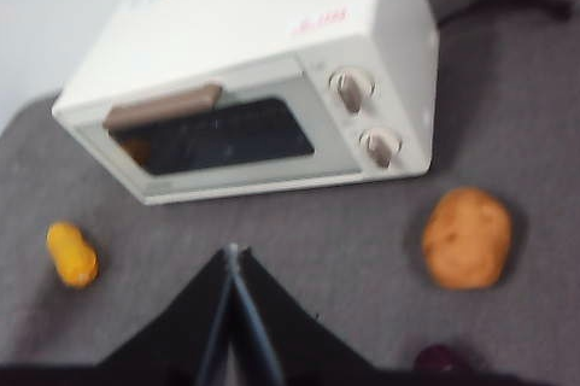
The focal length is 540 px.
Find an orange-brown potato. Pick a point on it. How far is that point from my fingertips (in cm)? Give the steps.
Where the fingertips would meet: at (236, 261), depth ≈ 13.4 cm
Orange-brown potato: at (467, 235), depth ≈ 42.5 cm
Forward = object depth − fingertip depth = 42.5 − 13.4 = 29.1 cm
Right of the fingertips ≈ 17.9 cm
Down from the fingertips ≈ 3.6 cm
Distance = √(forward² + right² + down²) = √(29.1² + 17.9² + 3.6²) = 34.4 cm
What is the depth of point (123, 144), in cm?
61.7
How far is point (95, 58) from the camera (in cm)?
63.4
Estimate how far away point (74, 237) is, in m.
0.718
